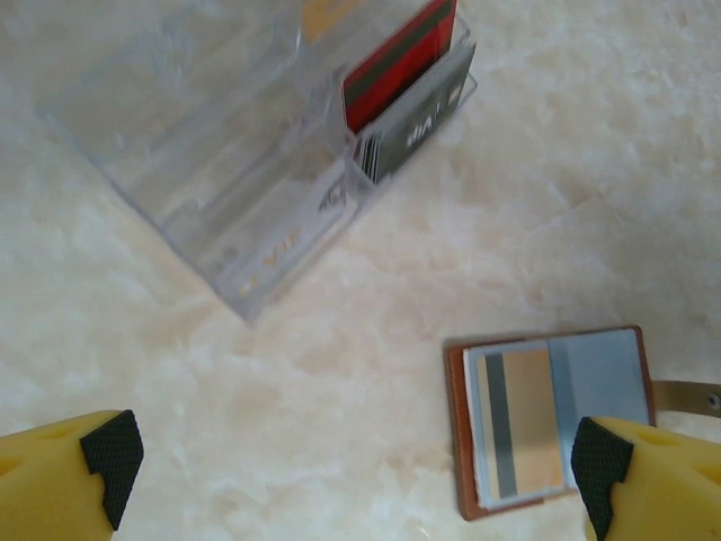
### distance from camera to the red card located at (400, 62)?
Approximately 218 millimeters

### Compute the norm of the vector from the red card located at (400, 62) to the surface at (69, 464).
Approximately 211 millimeters

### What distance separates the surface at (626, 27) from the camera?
Approximately 357 millimeters

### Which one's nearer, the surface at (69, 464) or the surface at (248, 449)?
The surface at (69, 464)

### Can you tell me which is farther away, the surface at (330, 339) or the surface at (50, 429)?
The surface at (330, 339)

